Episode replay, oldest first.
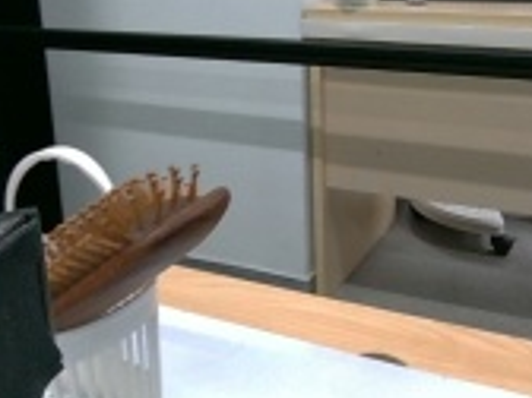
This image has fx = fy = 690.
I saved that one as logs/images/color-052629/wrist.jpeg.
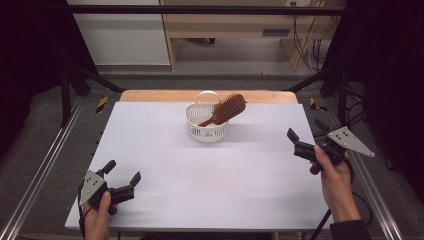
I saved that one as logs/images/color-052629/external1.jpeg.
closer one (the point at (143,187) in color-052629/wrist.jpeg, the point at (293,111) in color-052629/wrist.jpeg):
point at (143,187) in color-052629/wrist.jpeg
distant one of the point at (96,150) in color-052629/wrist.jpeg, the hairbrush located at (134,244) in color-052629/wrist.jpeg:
point at (96,150) in color-052629/wrist.jpeg
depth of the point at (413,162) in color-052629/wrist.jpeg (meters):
1.50
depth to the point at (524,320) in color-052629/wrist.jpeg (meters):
1.60
